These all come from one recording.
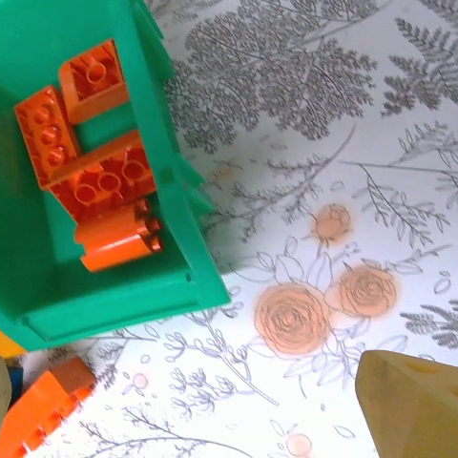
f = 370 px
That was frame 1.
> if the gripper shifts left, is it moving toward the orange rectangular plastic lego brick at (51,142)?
yep
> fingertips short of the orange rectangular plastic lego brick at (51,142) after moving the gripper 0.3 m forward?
nope
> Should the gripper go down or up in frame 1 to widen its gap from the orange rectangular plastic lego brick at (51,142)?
down
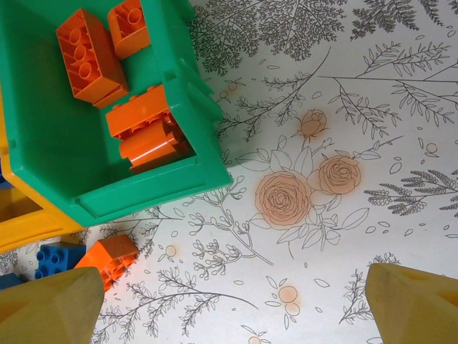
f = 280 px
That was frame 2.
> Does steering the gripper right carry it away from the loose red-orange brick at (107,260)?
yep
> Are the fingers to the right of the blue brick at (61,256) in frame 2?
yep
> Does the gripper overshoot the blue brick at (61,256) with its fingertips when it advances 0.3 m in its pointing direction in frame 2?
yep
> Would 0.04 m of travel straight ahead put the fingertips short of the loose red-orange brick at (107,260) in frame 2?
yep
